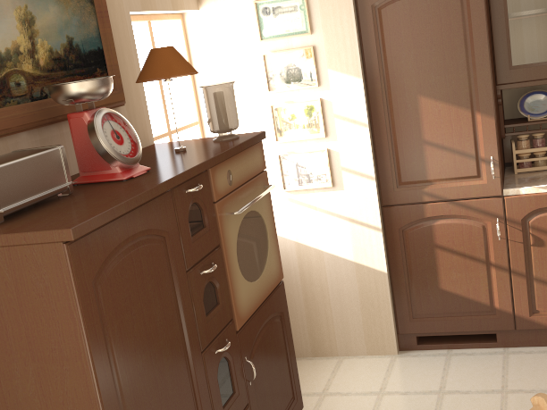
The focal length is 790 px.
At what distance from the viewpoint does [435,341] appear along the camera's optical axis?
4.17 m

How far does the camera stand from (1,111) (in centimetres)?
241

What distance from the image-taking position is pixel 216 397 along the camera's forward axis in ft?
8.60

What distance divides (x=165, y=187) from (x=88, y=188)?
0.26 m

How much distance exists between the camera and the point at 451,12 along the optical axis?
3708 mm

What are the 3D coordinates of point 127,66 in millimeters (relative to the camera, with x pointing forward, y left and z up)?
(3254, 593, 562)

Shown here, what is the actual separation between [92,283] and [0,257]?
23 centimetres

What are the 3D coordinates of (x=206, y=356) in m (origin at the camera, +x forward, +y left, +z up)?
(2.57, 0.22, -0.49)

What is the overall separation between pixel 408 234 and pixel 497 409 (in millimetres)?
1001

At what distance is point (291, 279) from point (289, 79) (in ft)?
3.46

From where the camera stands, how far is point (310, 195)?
4.09m

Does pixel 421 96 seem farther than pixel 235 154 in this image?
Yes

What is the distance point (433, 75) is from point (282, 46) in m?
0.76

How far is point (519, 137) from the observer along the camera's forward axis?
4120 mm

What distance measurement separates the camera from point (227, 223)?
111 inches

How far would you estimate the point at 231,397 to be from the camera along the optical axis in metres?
2.76

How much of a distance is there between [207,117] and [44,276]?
1.36m

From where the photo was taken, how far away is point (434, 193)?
393 cm

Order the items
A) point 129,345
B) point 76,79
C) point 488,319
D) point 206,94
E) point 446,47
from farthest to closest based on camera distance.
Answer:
point 488,319 > point 446,47 > point 206,94 > point 76,79 > point 129,345

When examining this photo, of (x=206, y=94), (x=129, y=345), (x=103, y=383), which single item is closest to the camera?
(x=103, y=383)

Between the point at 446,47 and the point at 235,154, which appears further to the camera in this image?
the point at 446,47

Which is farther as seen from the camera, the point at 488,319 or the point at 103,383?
the point at 488,319

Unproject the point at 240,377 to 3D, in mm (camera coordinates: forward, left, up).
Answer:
(2837, 117, -619)
